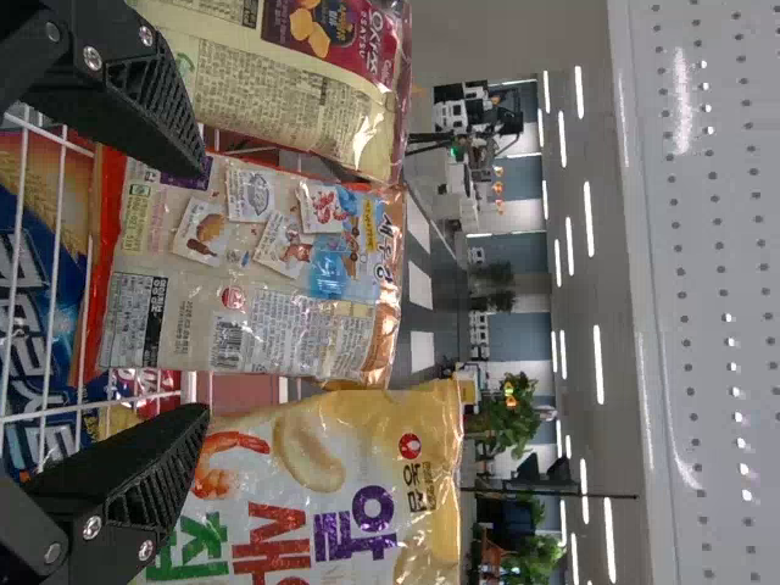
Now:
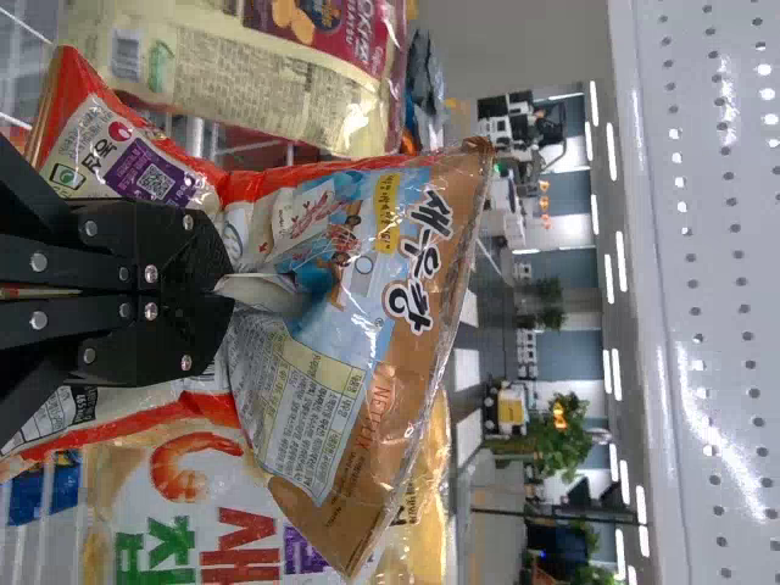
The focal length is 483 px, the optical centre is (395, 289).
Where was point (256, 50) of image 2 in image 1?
[274, 64]
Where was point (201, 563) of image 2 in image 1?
[233, 556]
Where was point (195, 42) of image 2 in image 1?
[216, 54]
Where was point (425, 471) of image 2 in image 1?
[442, 461]
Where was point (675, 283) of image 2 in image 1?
[660, 294]
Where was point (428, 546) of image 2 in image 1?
[446, 529]
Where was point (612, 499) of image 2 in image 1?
[558, 472]
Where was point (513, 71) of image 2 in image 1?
[475, 60]
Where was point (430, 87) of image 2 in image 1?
hidden
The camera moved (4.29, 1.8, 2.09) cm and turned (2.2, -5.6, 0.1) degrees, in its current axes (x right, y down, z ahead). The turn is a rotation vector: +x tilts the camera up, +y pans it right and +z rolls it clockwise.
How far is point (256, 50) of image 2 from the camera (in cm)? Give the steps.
Same point in image 1: (274, 64)
Lens distortion: small
Corrected for the turn = (274, 64) rotated by (-2.2, 5.6, -0.1) degrees = (324, 90)
Shift in x = 324 - 256 = 68 px
Pixels from centre = 324 - 395 = -71 px
Depth = (focal length * move right - pixels from centre * move ahead) / shift = (483 * 4.29 - (-71) * 2.09) / 68 = (2072.07 - (-148.39)) / 68 = 2220.46 / 68 = 32.7 cm
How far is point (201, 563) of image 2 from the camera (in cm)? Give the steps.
Same point in image 1: (233, 556)
Lens distortion: small
Corrected for the turn = (233, 556) rotated by (-2.2, 5.6, -0.1) degrees = (282, 573)
Shift in x = 282 - 201 = 81 px
Pixels from centre = 282 - 395 = -113 px
Depth = (focal length * move right - pixels from centre * move ahead) / shift = (483 * 4.29 - (-113) * 2.09) / 81 = (2072.07 - (-236.17)) / 81 = 2308.24 / 81 = 28.5 cm
